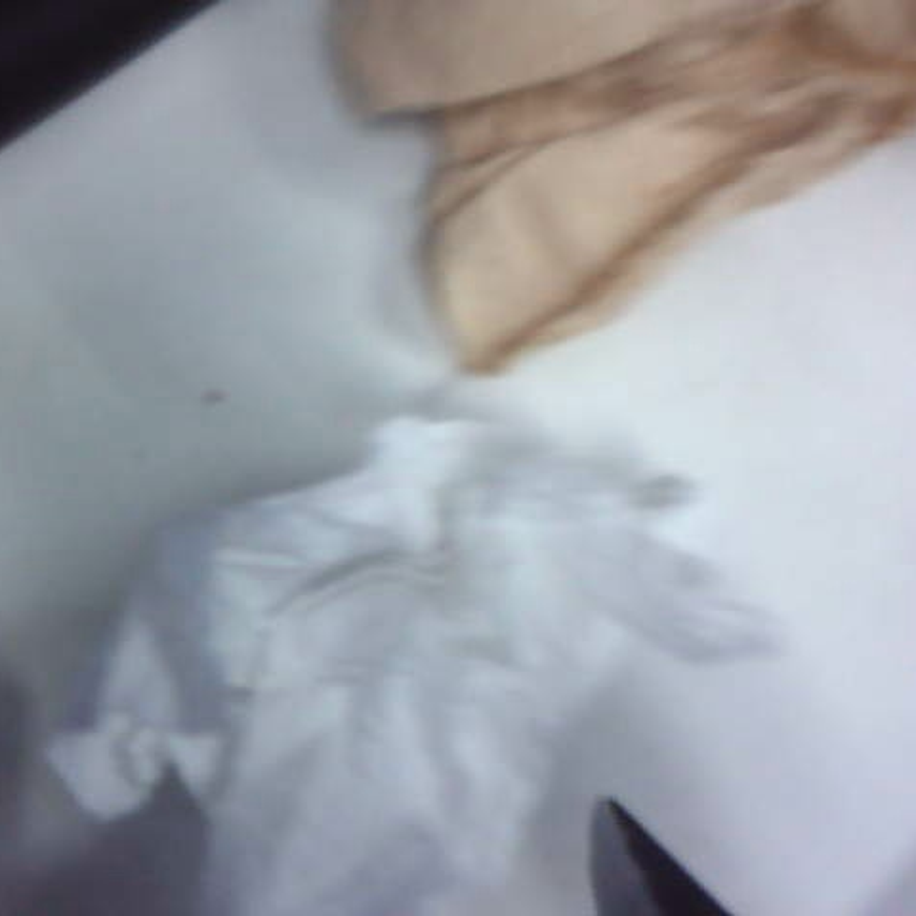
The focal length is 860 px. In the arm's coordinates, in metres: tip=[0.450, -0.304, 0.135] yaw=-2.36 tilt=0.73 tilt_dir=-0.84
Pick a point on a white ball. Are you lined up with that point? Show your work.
White ball: at (418, 651)
Going straight down, the gripper lands at: (263, 766)
Gap right in the image: about 0.023 m
Gap up in the image: about 0.018 m
Image right, in the arm's axes = (cos(yaw), sin(yaw)) = (cos(-2.36), sin(-2.36)) = (-0.710, -0.704)
Image up, in the arm's axes = (-sin(yaw), cos(yaw)) = (0.704, -0.710)
Move = gap right * image right + gap up * image up = 0.023 * (-0.710, -0.704) + 0.018 * (0.704, -0.710) = (-0.004, -0.029) m
New position = tip + move = (0.450, -0.304) + (-0.004, -0.029) = (0.446, -0.333) m
Distance to move = sqrt((-0.004)^2 + (-0.029)^2) = 0.029 m
Lined up (within 0.02 m)? 0.029 >= 0.02, so no
